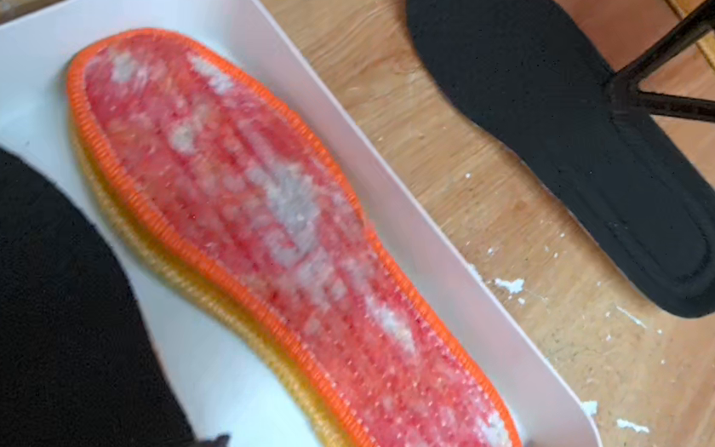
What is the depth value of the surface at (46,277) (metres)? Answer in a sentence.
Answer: It's about 0.209 meters away.
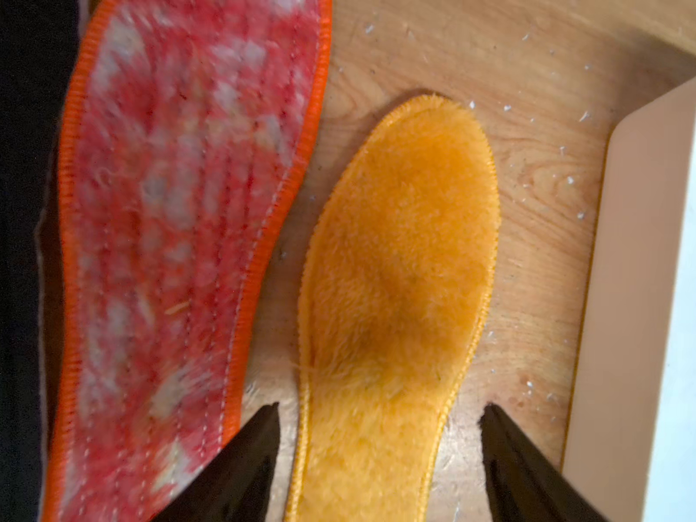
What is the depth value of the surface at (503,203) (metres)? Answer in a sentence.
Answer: It's about 0.130 meters away.
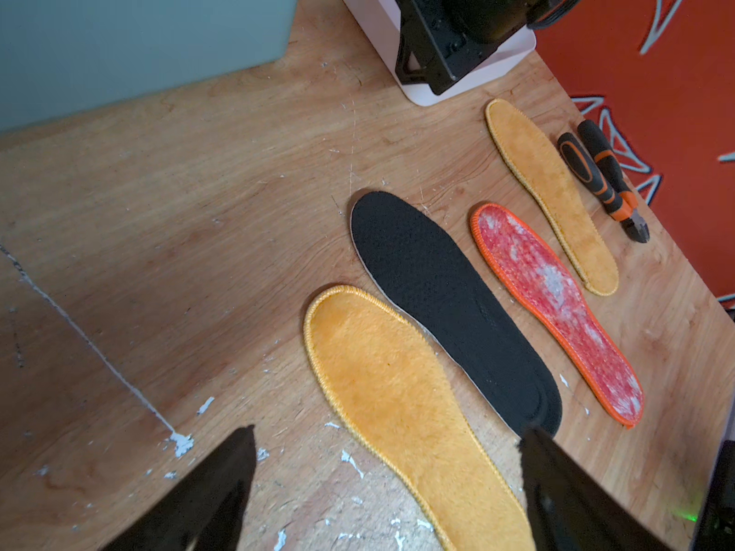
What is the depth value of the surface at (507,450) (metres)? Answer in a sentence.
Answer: It's about 0.240 meters away.
